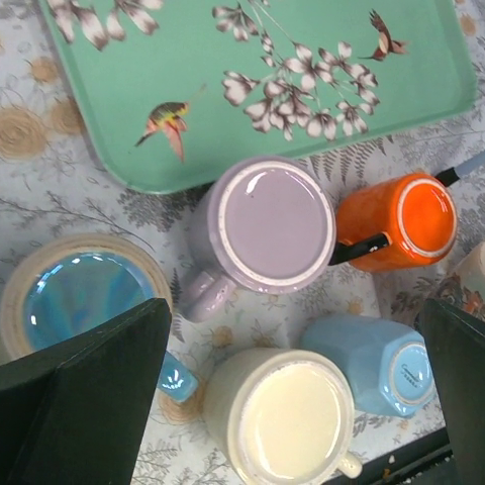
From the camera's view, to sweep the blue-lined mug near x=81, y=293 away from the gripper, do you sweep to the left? yes
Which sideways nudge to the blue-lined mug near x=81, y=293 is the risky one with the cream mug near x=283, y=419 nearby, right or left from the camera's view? right
